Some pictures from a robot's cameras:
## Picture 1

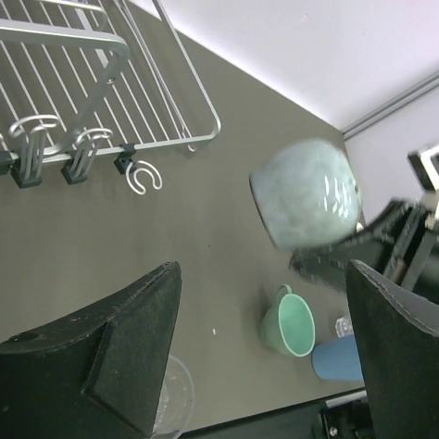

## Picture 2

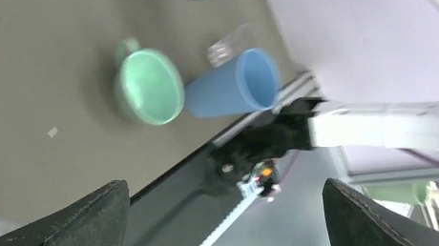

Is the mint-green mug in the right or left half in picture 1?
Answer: right
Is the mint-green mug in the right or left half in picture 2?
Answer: left
